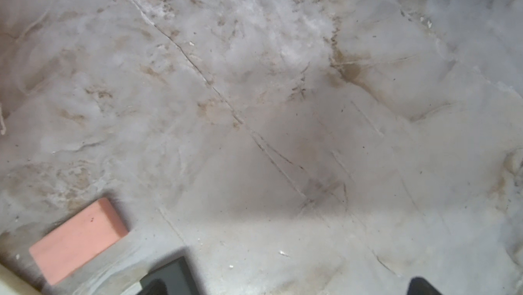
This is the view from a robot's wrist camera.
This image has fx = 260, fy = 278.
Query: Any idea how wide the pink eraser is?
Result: 1.0 inches.
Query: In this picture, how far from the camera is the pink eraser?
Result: 5.8 inches.
